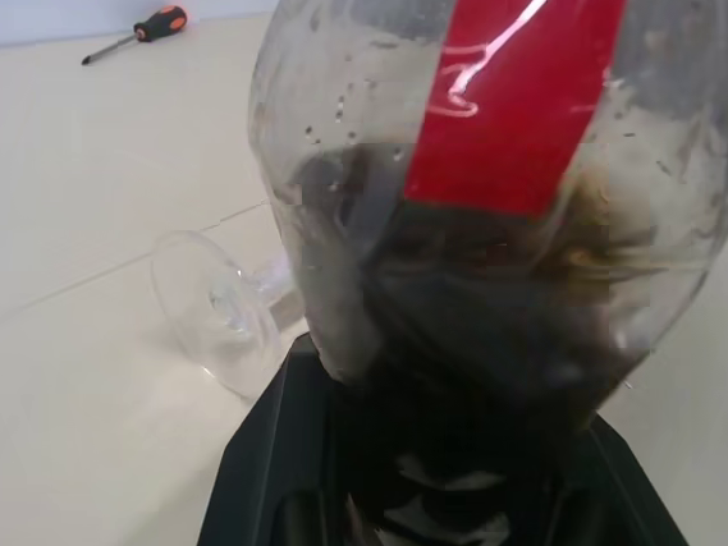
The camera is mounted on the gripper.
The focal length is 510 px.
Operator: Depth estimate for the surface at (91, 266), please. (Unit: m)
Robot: 0.244 meters.
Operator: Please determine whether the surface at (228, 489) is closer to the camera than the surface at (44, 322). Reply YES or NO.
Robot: YES
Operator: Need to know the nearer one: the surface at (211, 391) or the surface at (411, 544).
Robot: The closer one is the surface at (411, 544).
